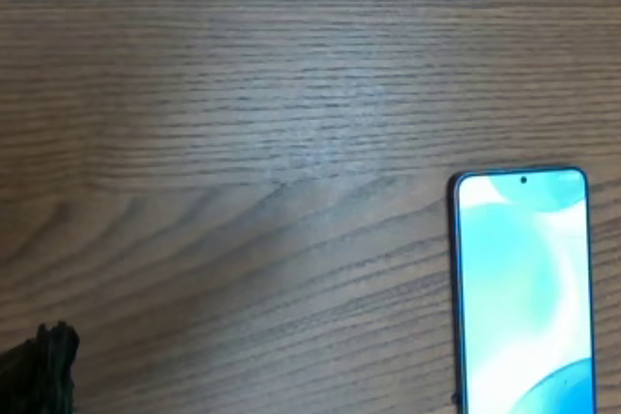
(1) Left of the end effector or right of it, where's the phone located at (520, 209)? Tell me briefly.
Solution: Right for the phone located at (520, 209).
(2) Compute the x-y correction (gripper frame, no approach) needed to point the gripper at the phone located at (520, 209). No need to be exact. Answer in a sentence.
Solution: Go 8cm to the right and 8cm down.
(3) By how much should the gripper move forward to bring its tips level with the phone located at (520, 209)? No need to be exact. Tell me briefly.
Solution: Something like 19cm.
